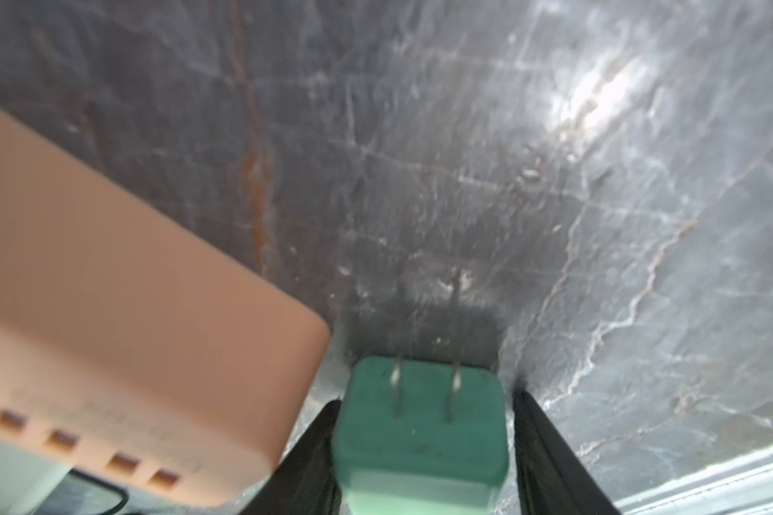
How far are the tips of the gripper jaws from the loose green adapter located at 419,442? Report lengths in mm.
23
